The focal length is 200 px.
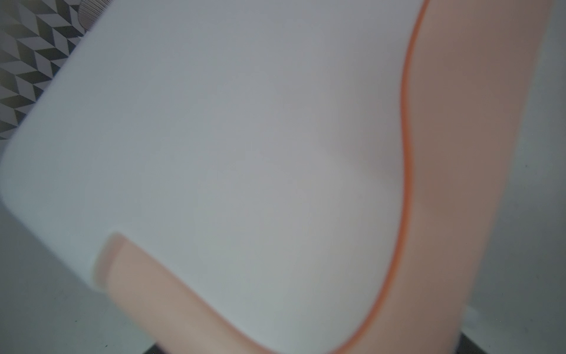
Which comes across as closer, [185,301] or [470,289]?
[185,301]

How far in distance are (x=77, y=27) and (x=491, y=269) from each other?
66.2 centimetres

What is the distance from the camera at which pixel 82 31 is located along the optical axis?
35.7 centimetres

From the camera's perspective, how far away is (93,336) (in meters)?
0.205

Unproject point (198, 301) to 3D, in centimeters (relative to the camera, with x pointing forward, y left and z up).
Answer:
(10.7, 5.3, -6.0)

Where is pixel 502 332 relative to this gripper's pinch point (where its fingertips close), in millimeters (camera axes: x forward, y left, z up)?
(57, -160, -57)

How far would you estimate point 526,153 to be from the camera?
0.587ft

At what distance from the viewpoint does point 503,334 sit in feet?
0.497

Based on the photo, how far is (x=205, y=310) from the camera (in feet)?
0.287

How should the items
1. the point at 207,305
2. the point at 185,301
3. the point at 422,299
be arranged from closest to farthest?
the point at 207,305 → the point at 185,301 → the point at 422,299

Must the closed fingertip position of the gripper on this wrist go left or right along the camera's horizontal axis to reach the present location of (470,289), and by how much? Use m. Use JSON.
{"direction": "right", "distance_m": 0.144}

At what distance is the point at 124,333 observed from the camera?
19.9 centimetres

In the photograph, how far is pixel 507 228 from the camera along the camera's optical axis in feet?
0.556

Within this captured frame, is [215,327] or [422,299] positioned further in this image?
[422,299]

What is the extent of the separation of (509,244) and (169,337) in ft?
0.806

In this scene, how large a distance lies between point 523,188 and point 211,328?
0.270 m

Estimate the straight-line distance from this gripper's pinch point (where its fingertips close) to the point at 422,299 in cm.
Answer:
11.4

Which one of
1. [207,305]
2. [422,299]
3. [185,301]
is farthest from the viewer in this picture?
[422,299]

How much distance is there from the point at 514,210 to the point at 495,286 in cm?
6.4

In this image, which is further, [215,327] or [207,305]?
[215,327]

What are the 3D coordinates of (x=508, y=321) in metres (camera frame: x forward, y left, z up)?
(0.153, -0.166, -0.100)

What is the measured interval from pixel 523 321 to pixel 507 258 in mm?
44

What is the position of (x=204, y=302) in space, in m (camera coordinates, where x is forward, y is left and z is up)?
(0.087, 0.040, -0.049)

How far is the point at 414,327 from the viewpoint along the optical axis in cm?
7.8

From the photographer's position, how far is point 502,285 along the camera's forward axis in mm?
160

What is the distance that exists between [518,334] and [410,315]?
153mm
